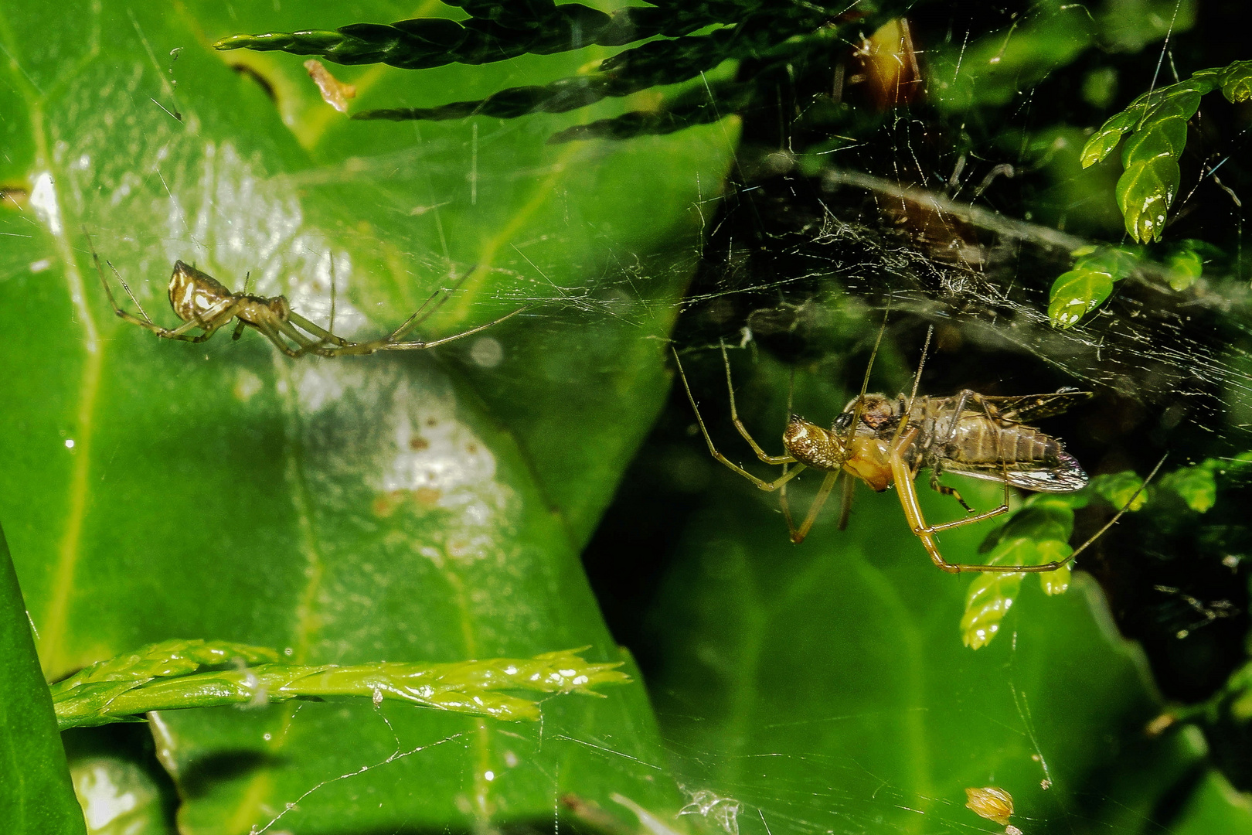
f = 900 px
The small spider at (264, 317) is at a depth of 3.5 cm.
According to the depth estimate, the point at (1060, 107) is 2.8 cm from the camera.
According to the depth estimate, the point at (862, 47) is 2.9 cm from the camera.
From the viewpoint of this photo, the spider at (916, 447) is 3.4 cm away.
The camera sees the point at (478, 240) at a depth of 3.4 cm.
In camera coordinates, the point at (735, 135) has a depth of 3.0 cm.
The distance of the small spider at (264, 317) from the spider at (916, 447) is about 2.6 cm.
